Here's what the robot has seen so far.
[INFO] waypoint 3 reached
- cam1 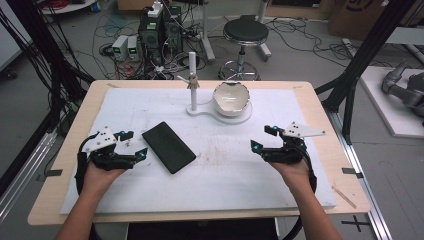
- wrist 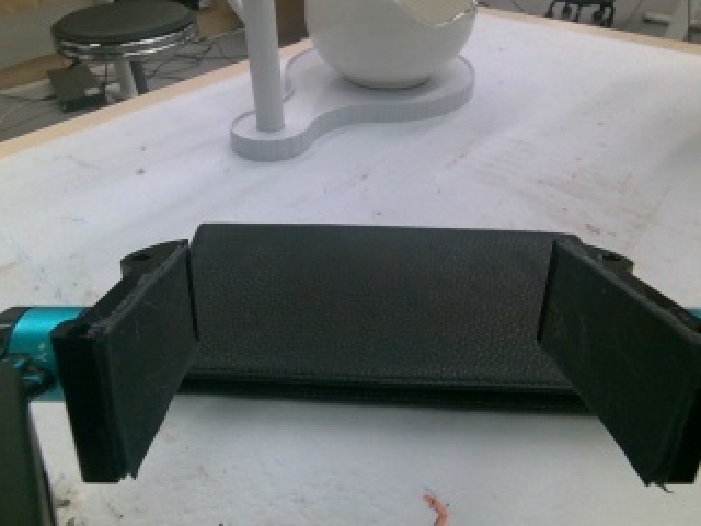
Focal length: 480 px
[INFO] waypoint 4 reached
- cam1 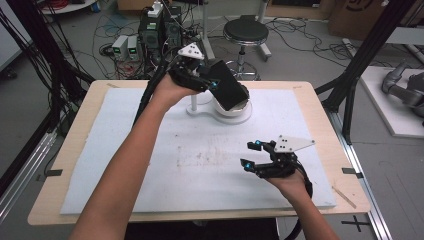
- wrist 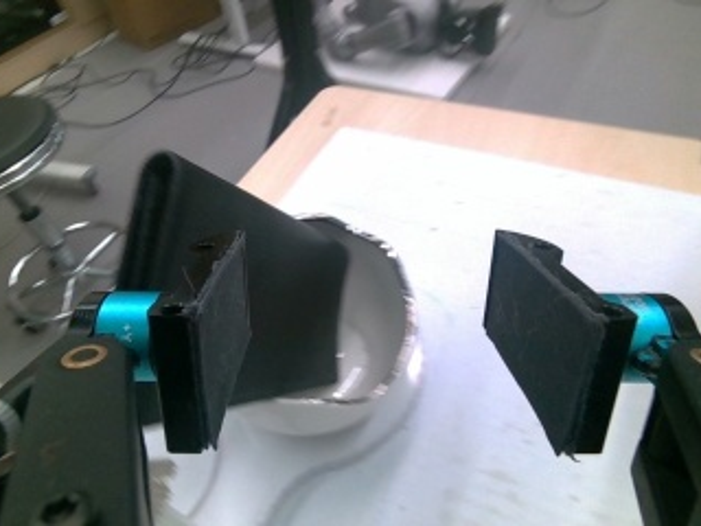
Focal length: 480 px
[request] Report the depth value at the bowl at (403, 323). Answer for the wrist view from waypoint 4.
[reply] 0.298 m
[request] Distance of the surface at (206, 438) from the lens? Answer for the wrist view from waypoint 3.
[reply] 0.172 m
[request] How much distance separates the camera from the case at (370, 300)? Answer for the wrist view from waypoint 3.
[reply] 0.203 m
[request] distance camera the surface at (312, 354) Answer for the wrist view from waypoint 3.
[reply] 0.182 m
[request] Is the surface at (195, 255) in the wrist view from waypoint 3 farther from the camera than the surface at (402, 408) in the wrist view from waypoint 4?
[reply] No
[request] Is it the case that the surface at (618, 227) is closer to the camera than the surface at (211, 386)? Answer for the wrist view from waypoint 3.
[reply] No
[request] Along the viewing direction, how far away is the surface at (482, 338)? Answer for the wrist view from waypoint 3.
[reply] 0.189 m
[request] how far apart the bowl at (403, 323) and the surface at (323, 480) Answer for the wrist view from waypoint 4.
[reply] 0.114 m
